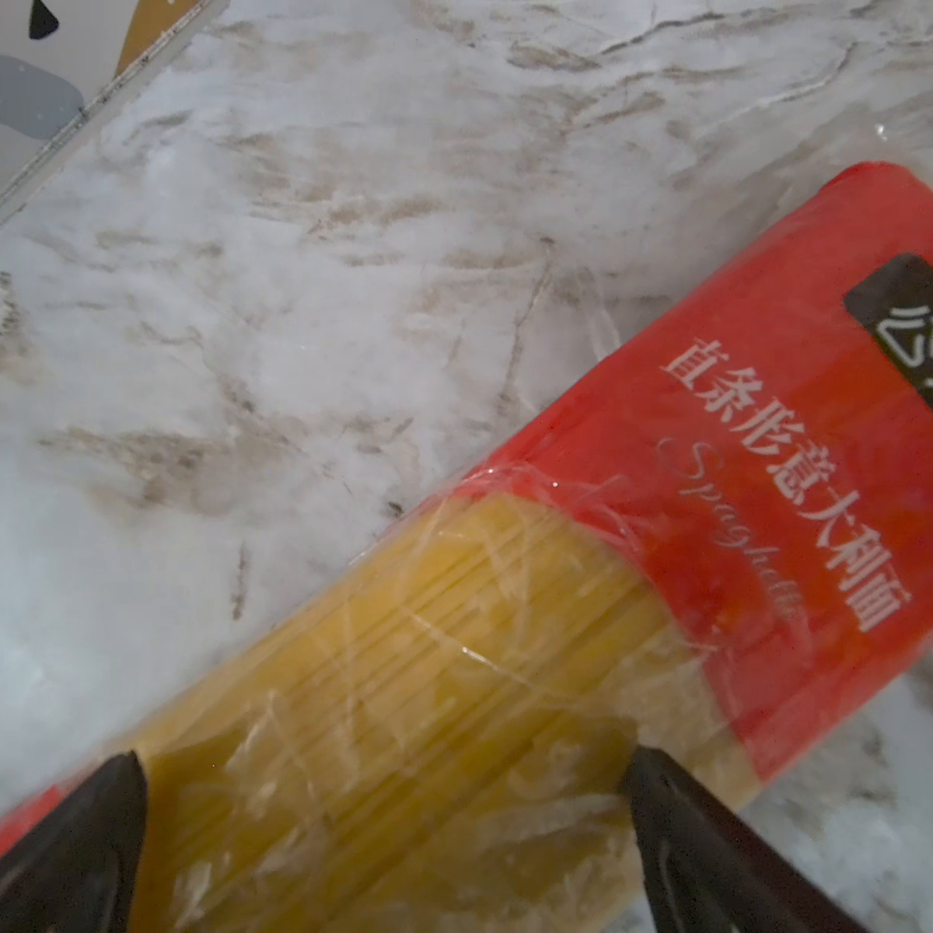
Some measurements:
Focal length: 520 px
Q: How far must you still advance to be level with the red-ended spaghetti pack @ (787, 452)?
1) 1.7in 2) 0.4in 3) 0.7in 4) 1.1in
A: 4
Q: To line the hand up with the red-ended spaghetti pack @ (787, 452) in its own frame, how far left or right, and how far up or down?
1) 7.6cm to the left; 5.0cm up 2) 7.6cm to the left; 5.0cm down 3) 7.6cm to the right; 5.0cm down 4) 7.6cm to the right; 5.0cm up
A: 4
